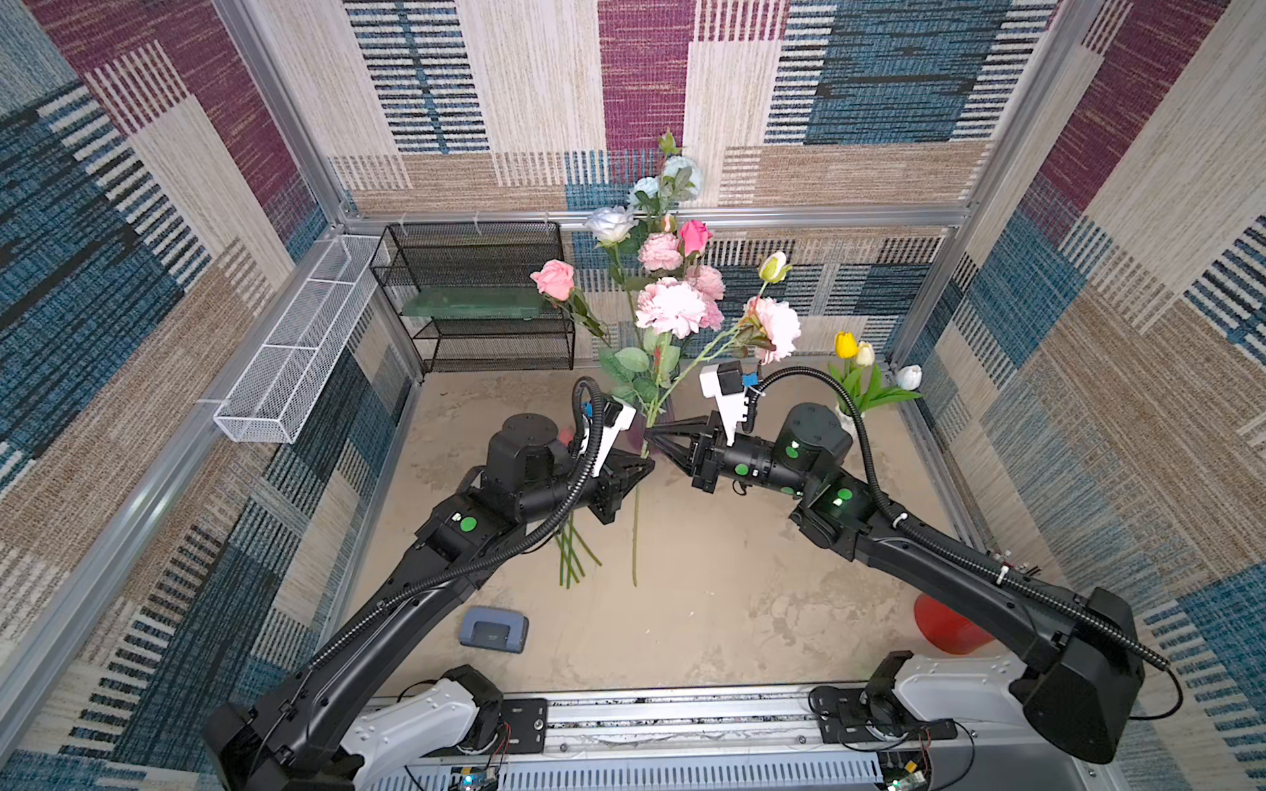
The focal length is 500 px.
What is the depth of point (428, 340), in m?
1.21
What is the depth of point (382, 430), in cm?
111.0
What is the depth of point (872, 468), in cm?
56.1
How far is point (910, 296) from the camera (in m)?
1.14
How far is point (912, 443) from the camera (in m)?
1.09
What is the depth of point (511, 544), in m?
0.50
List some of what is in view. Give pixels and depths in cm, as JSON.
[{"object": "cream white tulip", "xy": [865, 354], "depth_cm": 82.8}, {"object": "white wire mesh basket", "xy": [316, 318], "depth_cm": 83.2}, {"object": "white tulip bud", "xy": [910, 376], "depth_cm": 78.3}, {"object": "yellow tulip", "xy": [846, 347], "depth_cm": 83.3}, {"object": "green mat on shelf", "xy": [440, 301], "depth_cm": 99.5}, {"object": "black wire shelf rack", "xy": [469, 291], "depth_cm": 108.9}]
